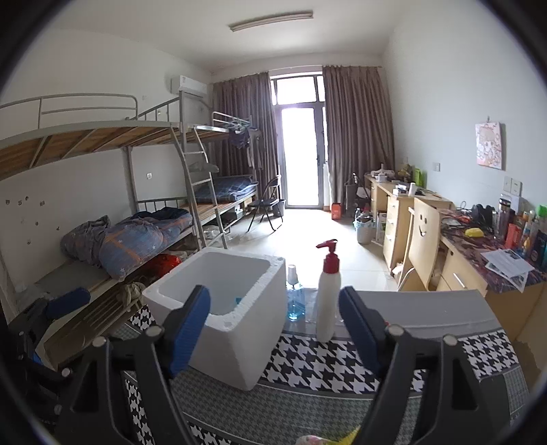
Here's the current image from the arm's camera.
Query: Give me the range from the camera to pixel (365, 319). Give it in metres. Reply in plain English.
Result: Roughly 0.08m from the viewpoint.
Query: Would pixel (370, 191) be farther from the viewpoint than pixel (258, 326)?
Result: Yep.
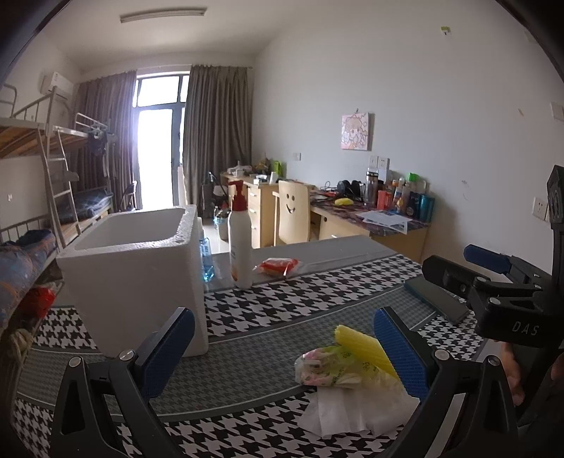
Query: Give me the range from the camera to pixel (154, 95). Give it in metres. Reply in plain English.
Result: Roughly 2.56m from the viewpoint.
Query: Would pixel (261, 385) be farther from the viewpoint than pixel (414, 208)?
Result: Nope.
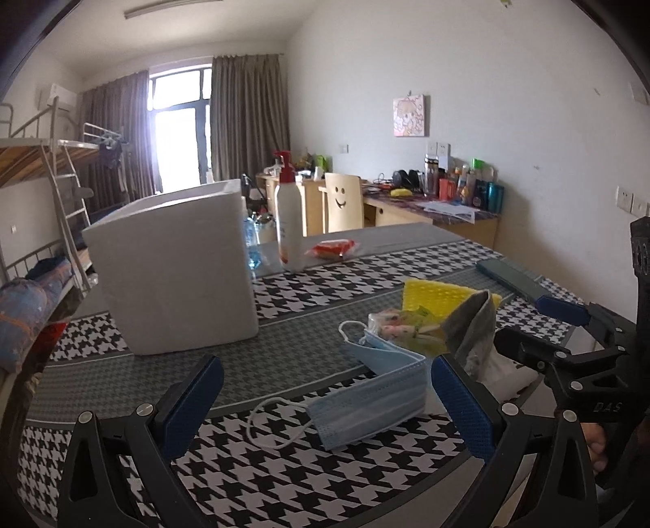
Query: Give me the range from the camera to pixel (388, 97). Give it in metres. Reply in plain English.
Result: Roughly 1.42m from the viewpoint.
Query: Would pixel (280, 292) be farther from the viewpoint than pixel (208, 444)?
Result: Yep.
